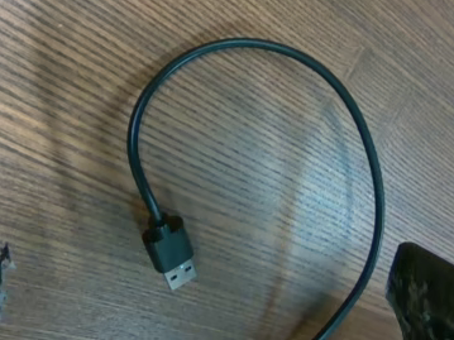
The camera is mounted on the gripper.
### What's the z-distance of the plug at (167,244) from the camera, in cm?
14.3

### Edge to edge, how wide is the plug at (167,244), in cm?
1.5

